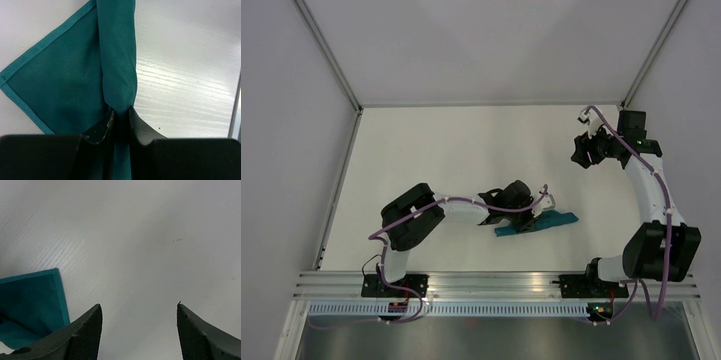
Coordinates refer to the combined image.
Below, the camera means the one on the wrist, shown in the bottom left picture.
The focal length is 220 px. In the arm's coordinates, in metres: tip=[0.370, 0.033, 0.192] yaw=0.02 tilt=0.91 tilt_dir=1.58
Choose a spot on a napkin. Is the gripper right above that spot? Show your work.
Napkin: at (25, 302)
Spot straight below the gripper: (136, 299)
Error right in the picture ≈ -0.172 m
Error up in the picture ≈ -0.004 m
Picture right, in the arm's axes = (cos(yaw), sin(yaw)) = (cos(0.02), sin(0.02)) = (1.000, 0.020)
Picture up, in the arm's axes = (-sin(yaw), cos(yaw)) = (-0.020, 1.000)
Move = error right × picture right + error up × picture up = -0.172 × (1.000, 0.020) + (-0.004) × (-0.020, 1.000) = (-0.172, -0.007) m
New position = tip + move = (0.370, 0.033) + (-0.172, -0.007) = (0.198, 0.026) m
Distance to move = √((-0.172)² + (-0.007)²) = 0.172 m
Lined up (within 0.02 m)? 0.172 ≥ 0.02, so no
